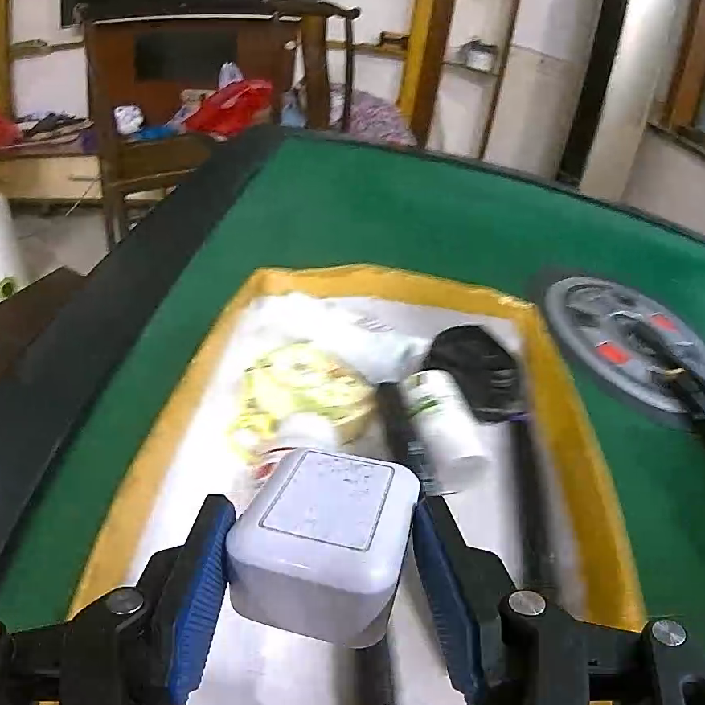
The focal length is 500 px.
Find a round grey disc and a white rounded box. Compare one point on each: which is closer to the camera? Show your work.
Round grey disc: pixel (592, 314), depth ≈ 39.4 cm
White rounded box: pixel (319, 543), depth ≈ 9.8 cm
Compare the depths: 9.8 < 39.4
Closer to the camera: white rounded box
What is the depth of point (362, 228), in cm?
45.8
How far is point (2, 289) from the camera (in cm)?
143.9
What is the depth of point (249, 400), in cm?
24.9
